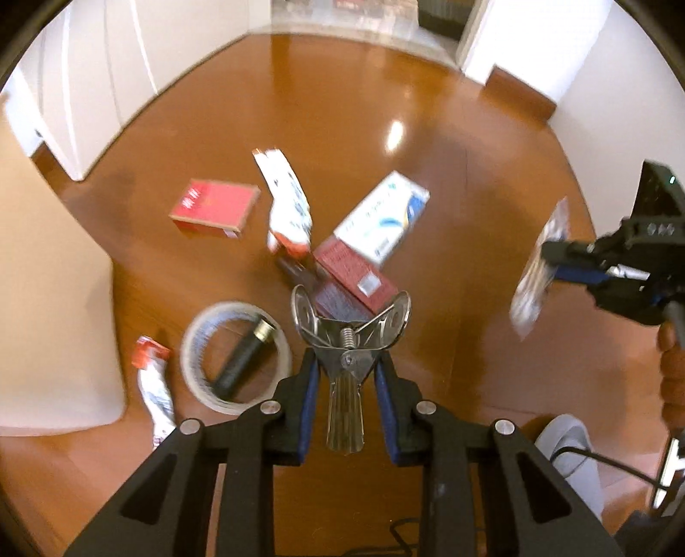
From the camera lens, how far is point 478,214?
31.8 centimetres

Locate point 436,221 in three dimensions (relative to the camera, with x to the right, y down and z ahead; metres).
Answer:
(0.113, -0.069, 0.302)

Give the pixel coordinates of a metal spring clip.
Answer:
[348, 343]

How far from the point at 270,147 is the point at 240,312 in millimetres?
232

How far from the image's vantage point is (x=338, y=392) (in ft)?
0.325

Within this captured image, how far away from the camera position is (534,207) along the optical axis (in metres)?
0.348

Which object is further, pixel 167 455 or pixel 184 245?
pixel 184 245

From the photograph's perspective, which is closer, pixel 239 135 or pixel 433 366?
pixel 433 366

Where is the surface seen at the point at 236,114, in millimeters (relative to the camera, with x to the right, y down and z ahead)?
(-173, -273, 356)

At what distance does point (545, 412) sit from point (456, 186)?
1.062 ft

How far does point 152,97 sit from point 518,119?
2.978ft

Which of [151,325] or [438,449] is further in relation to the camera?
[151,325]

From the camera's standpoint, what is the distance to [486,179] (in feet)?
1.154

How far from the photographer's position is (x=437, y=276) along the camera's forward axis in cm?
27.2

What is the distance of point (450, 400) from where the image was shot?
0.741 ft

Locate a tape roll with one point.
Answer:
(236, 352)

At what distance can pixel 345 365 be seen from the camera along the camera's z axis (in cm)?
10.5

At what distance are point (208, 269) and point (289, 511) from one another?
0.262m

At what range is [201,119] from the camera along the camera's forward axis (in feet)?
1.141
